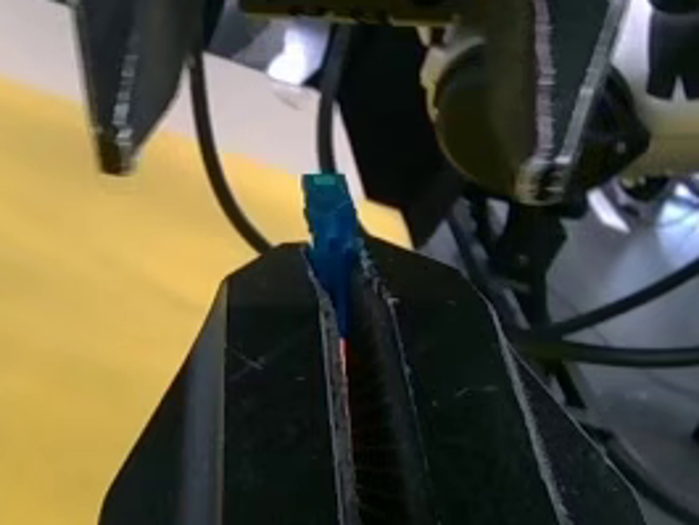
Along the viewing direction, how far away is point (x=357, y=296)?
A) 258 mm
B) 84 mm
C) 148 mm
B
Depth of the teal fuse at (x=325, y=228) from the viewer?
A) 45 mm
B) 93 mm
C) 22 mm
D) 191 mm
B
Point (x=188, y=415) from the teal fuse at (x=325, y=228), distance?
29 mm
Is point (x=666, y=27) more in the foreground than point (x=154, y=439)?
A) No
B) Yes
A
Please tell me the depth of point (x=188, y=415) as seen from the camera.
A) 69 mm
B) 39 mm
A
From point (x=357, y=296), how far is point (x=133, y=489)?
A) 14 mm
B) 4 mm
C) 26 mm
D) 8 mm
C
Point (x=133, y=489) — depth?
A) 35 mm
B) 66 mm
C) 19 mm
B
Which is the closer of the two, point (x=484, y=368) or point (x=151, y=56)?
A) point (x=151, y=56)
B) point (x=484, y=368)
B
